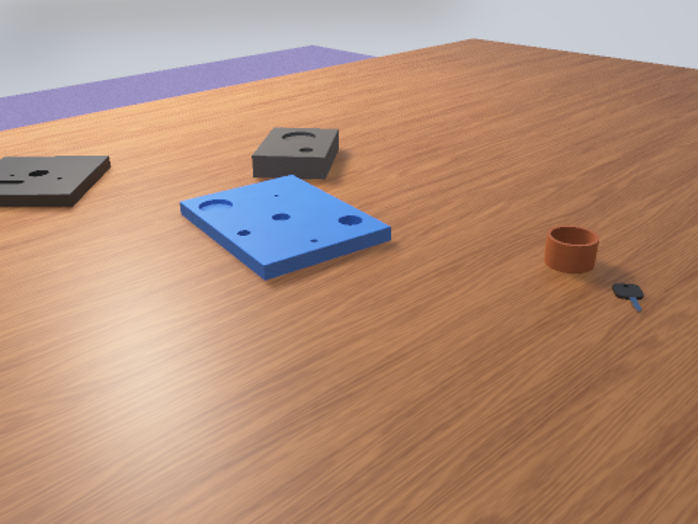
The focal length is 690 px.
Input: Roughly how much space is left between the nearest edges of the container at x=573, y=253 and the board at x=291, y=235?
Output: approx. 14 centimetres
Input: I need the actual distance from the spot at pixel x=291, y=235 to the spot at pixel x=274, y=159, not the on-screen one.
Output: approx. 20 centimetres
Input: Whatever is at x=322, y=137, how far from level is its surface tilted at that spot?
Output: approx. 1°
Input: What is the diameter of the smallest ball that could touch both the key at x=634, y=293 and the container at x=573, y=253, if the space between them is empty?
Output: approx. 3 centimetres
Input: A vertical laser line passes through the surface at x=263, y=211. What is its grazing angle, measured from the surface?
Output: approx. 89°
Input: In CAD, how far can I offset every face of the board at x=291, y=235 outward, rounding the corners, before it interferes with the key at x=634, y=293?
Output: approx. 20 centimetres
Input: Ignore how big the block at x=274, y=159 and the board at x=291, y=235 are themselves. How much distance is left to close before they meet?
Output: approx. 3 centimetres
